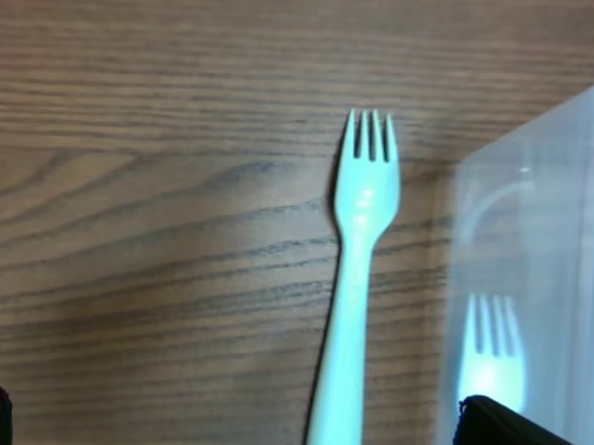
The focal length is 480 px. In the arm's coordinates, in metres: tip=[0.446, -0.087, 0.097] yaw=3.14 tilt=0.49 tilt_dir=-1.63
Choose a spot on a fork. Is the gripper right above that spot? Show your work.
Fork: pixel (368, 191)
Spot straight below the gripper: (227, 333)
Gap right in the picture ≈ 0.056 m
Gap up in the picture ≈ 0.059 m
Picture right, in the arm's axes = (cos(yaw), sin(yaw)) = (cos(3.14), sin(3.14)) = (-1.000, 0.002)
Picture up, in the arm's axes = (-sin(yaw), cos(yaw)) = (-0.002, -1.000)
Move = gap right × picture right + gap up × picture up = 0.056 × (-1.000, 0.002) + 0.059 × (-0.002, -1.000) = (-0.056, -0.059) m
Goal = tip + move = (0.446, -0.087) + (-0.056, -0.059) = (0.390, -0.146) m
Distance to move = √((-0.056)² + (-0.059)²) = 0.081 m
Lined up (within 0.02 m)? 0.081 ≥ 0.02, so no
